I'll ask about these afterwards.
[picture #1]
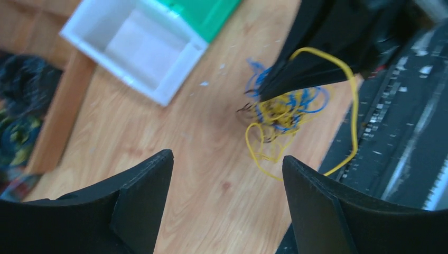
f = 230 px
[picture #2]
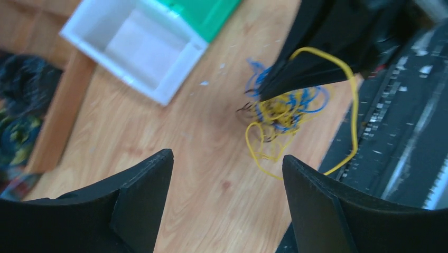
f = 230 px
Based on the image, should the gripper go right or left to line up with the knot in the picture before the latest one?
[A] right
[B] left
[B]

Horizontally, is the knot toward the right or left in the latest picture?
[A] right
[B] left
[B]

